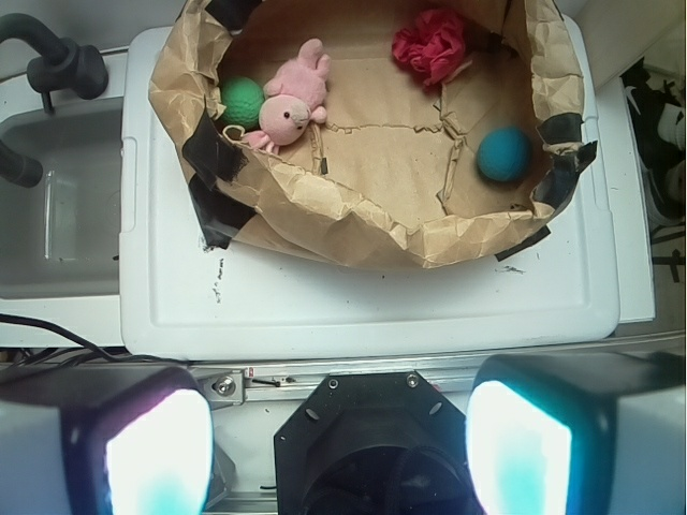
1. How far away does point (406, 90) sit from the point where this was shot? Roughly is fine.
about 0.30 m
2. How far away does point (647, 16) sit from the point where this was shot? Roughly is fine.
about 0.21 m
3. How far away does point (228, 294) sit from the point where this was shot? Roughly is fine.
about 0.29 m
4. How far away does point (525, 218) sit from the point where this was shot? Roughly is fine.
about 0.18 m
